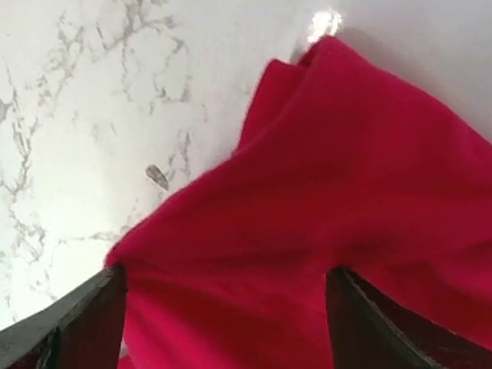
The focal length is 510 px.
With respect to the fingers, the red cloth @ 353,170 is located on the right.
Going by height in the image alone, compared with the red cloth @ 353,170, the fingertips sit lower.
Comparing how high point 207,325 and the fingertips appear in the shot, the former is lower.
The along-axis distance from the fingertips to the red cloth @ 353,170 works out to 1.9 cm.
